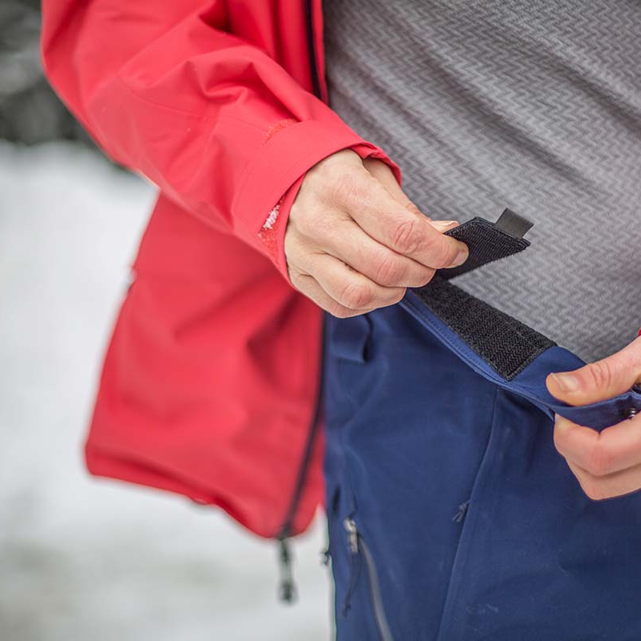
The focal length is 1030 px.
- Quick one: the surface at (271, 426) nearer the lens than the surface at (212, 7)? True or false?
= False
- Give the depth of the red jacket cuff at (284, 203) relative to the camera. Use centimetres. Digits only.
= 69.3
- the depth at the black velcro strip at (484, 328), in centimetres? Digits only.
= 72.3
- What's the camera depth reading for the surface at (195, 32), in centimetres? Digits only.
= 75.9
- distance the black velcro strip at (484, 328) and the red jacket cuff at (284, 203)
Use centimetres. Digits only.
= 16.2
- In this picture, how far from the camera is the surface at (497, 433), in centimetres? Digits only.
= 74.9
